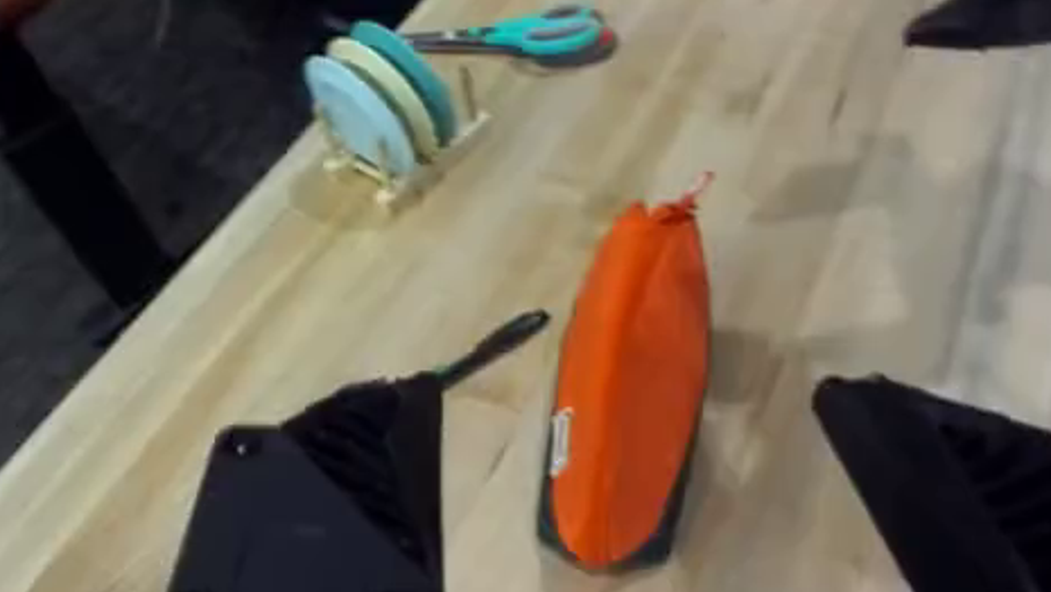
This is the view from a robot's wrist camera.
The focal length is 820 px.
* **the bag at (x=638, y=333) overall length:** 221 mm
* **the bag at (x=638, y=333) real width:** 85 mm
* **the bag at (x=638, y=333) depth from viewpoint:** 458 mm
